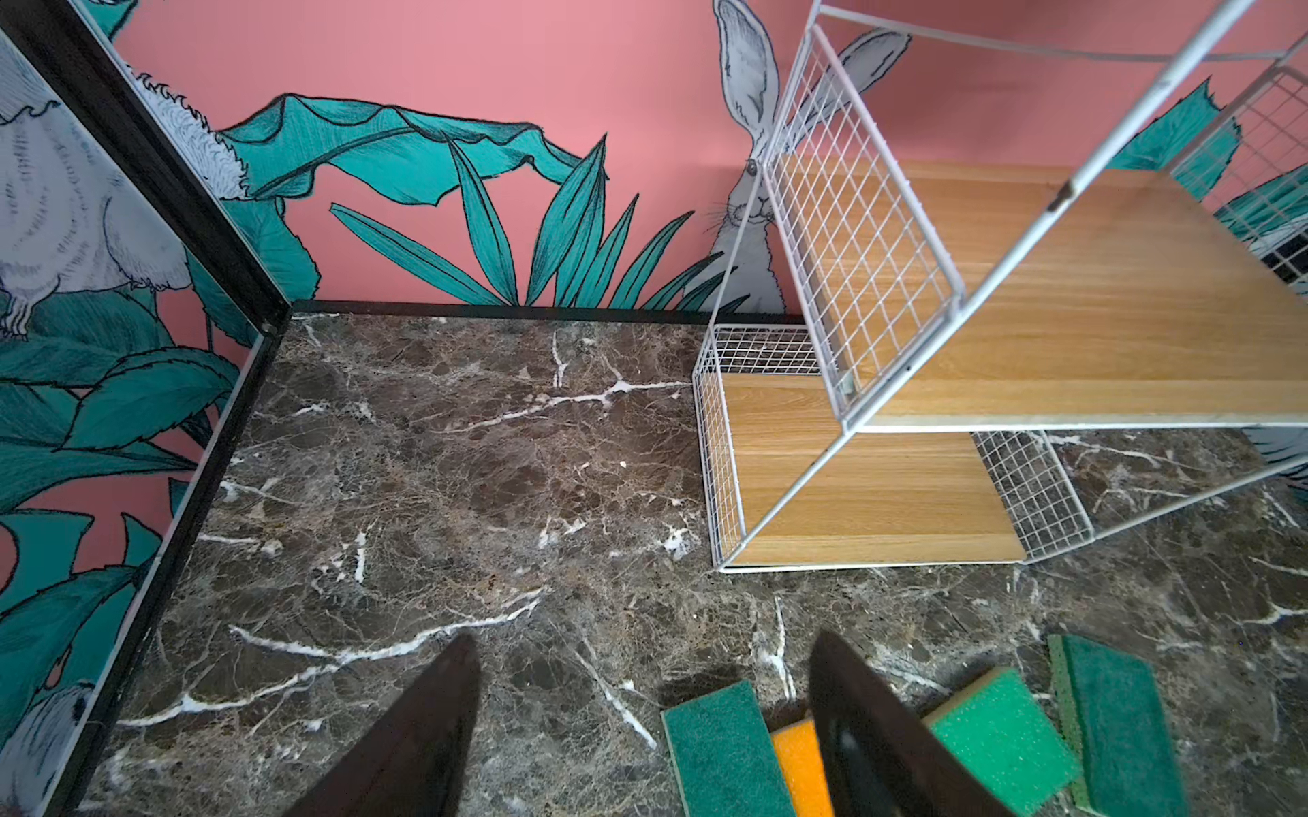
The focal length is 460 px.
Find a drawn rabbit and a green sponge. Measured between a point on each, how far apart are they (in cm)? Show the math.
Drawn rabbit: at (751, 83), depth ≈ 38.9 cm
Green sponge: at (1106, 690), depth ≈ 36.8 cm
Difference across the image ≈ 54.6 cm
Depth difference = 38.9 - 36.8 = 2.1 cm
Total distance = sqrt(difference across the image^2 + depth difference^2) = sqrt(54.6^2 + 2.1^2) = 54.6 cm
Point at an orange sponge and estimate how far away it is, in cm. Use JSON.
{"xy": [797, 739], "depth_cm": 33.1}
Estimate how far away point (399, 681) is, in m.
0.342
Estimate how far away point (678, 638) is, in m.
0.375
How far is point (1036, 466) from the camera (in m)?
0.501
